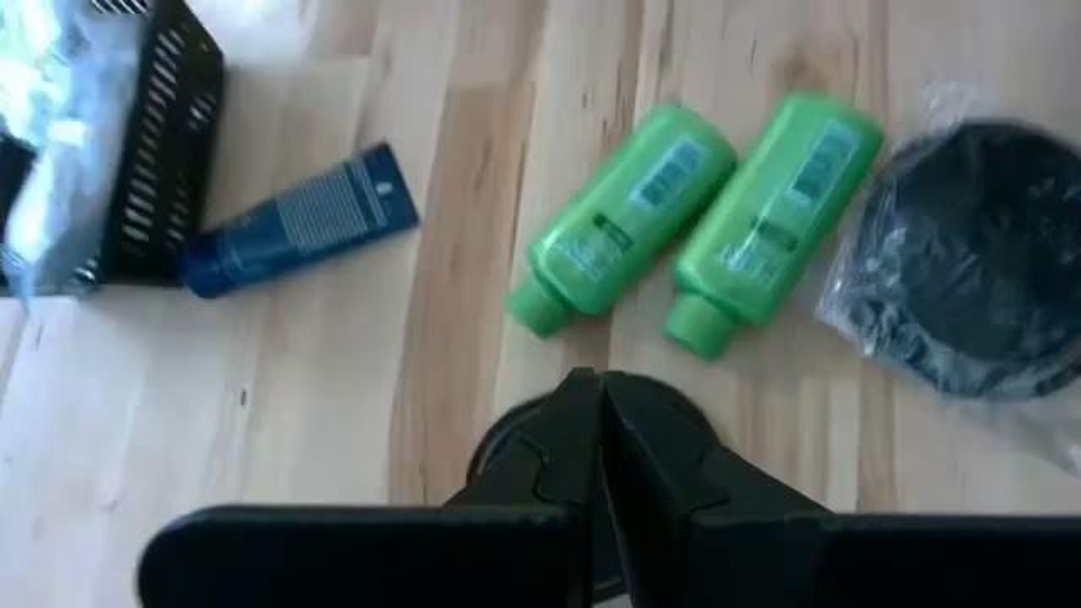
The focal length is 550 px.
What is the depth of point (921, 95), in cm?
20.7
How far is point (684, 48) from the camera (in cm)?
23.4
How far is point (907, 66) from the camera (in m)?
0.210
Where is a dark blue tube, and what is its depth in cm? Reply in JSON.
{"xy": [304, 220], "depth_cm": 24.0}
